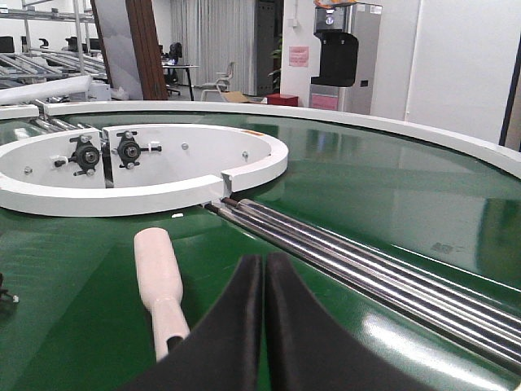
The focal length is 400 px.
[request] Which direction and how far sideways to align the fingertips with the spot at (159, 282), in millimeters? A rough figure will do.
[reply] 87 mm left, approximately.
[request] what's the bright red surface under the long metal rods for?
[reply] it's green, not red
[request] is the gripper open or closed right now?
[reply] looks closed or nearly so, hard to be sure
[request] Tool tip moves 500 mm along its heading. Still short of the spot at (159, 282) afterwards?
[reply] no
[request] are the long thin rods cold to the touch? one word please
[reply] unknown
